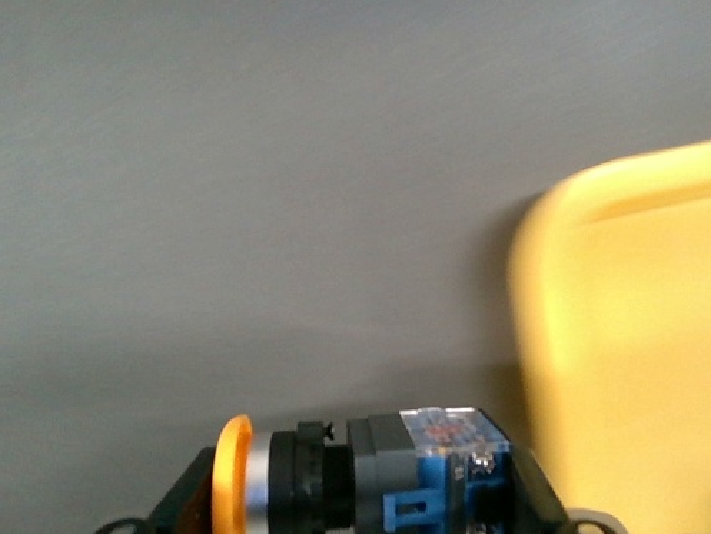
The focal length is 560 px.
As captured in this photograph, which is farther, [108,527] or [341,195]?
[341,195]

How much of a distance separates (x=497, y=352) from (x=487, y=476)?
0.327 feet

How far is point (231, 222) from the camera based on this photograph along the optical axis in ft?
0.717

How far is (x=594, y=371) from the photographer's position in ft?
0.749

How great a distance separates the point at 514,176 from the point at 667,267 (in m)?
0.077

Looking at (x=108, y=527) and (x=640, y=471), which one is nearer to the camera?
(x=108, y=527)

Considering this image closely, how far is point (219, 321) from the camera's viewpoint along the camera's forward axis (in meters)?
0.223

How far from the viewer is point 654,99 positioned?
21.8cm

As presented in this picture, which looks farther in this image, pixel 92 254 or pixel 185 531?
pixel 92 254

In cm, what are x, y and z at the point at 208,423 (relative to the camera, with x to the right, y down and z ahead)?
(-6.0, 6.3, 22.8)

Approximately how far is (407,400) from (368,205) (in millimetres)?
82

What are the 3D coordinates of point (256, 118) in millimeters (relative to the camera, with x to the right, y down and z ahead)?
(-37, -56, 214)

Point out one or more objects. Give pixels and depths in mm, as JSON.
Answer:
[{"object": "yellow button", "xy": [362, 506], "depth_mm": 132}]

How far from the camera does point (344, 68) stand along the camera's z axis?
21.3 centimetres

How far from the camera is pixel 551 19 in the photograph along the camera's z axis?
8.37 inches

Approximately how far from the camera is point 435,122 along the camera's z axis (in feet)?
0.709

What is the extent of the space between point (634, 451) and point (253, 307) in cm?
17.6

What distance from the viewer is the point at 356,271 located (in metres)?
0.222
